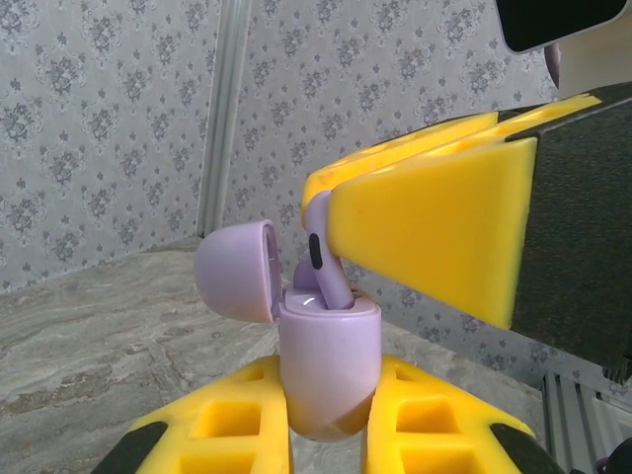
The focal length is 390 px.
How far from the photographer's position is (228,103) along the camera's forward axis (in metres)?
0.796

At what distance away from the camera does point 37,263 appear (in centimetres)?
58.4

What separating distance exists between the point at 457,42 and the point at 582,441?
0.594 meters

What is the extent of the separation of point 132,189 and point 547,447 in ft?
2.451

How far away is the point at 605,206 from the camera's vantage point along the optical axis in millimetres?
68

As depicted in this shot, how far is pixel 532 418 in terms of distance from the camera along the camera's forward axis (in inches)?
20.61

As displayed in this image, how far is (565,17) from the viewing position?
115 mm

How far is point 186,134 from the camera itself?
2.509 ft

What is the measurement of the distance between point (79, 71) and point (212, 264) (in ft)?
2.041

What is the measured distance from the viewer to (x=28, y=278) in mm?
580

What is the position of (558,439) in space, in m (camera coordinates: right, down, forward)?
(0.307, 0.261, 0.494)

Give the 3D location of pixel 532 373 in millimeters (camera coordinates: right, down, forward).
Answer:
(362, 232, 655)

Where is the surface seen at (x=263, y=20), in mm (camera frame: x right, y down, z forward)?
(-111, -417, 737)

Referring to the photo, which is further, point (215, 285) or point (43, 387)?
point (43, 387)

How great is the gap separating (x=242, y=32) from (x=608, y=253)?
822 millimetres

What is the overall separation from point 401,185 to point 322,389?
1.57 inches

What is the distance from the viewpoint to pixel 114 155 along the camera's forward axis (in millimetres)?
641

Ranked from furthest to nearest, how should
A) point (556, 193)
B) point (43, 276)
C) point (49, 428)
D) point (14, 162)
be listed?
point (43, 276) > point (14, 162) > point (49, 428) > point (556, 193)

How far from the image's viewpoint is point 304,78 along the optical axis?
0.727m

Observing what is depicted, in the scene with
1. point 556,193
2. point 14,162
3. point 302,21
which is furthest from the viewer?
point 302,21

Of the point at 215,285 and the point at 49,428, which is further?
the point at 49,428

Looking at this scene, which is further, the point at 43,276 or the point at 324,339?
the point at 43,276

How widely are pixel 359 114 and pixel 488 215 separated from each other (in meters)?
0.666
